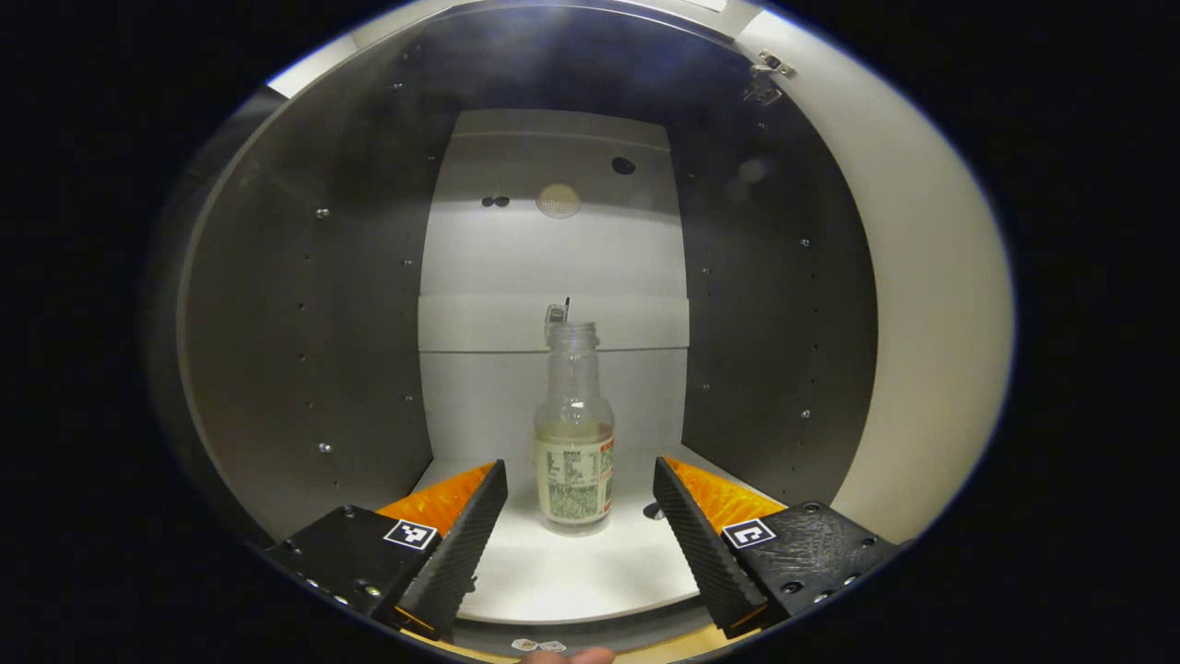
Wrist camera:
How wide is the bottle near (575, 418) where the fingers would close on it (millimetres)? 56
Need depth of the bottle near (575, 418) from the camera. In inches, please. 7.7
